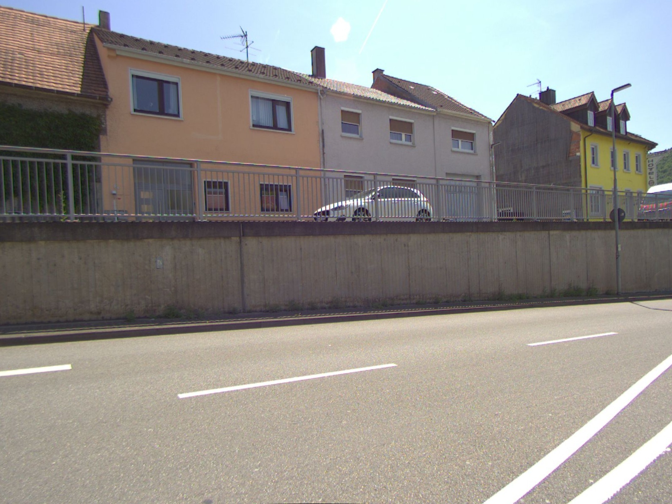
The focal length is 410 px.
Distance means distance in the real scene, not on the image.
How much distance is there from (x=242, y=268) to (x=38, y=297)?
3.91 m

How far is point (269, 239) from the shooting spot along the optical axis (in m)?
9.79

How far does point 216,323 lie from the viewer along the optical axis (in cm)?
793

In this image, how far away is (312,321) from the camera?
8941mm

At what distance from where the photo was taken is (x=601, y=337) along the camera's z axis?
320 inches

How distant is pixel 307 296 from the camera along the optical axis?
406 inches

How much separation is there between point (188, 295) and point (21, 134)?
29.1ft

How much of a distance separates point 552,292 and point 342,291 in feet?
30.7

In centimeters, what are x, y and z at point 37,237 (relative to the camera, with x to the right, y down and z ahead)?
(-535, -25, 720)

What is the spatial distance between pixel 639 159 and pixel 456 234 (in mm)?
35752

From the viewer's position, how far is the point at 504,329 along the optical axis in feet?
28.3

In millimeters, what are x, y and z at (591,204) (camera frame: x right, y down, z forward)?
(10755, -1913, 17872)

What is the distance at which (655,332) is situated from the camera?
888cm

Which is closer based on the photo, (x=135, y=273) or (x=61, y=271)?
(x=61, y=271)

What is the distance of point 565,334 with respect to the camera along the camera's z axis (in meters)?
8.25

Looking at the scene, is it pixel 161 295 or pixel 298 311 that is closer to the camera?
pixel 161 295

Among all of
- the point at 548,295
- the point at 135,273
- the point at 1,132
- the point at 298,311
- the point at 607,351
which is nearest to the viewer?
the point at 607,351

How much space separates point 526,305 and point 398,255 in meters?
4.64

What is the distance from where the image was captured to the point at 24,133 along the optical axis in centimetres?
1256

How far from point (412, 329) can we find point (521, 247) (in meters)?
8.48

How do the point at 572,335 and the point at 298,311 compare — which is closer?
the point at 572,335

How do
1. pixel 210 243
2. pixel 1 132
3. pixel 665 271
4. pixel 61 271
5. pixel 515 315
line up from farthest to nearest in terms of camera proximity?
pixel 665 271
pixel 1 132
pixel 515 315
pixel 210 243
pixel 61 271

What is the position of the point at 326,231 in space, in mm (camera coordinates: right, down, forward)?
(-241, -497, 10526)
